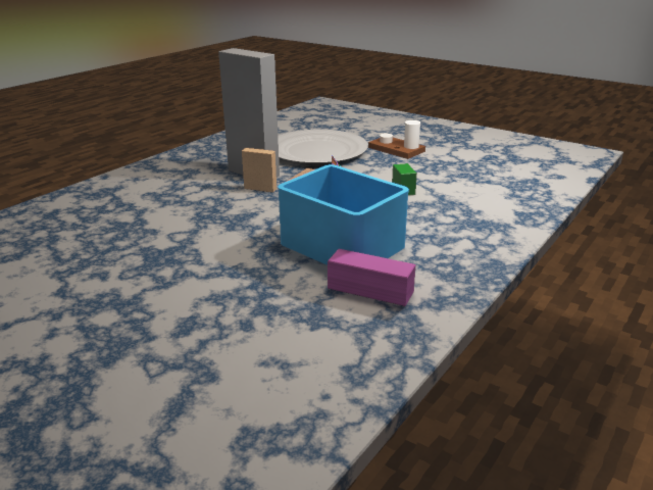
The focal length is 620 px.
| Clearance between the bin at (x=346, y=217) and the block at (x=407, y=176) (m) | 0.16 |
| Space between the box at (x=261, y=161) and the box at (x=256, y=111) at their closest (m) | 0.03 |
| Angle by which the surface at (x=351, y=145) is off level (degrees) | 16 |
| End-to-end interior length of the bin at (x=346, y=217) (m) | 0.16 |
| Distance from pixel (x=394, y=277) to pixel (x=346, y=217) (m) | 0.12 |
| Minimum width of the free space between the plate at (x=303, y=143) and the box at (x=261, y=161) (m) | 0.12 |
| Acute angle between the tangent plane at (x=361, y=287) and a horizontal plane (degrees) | 90 |
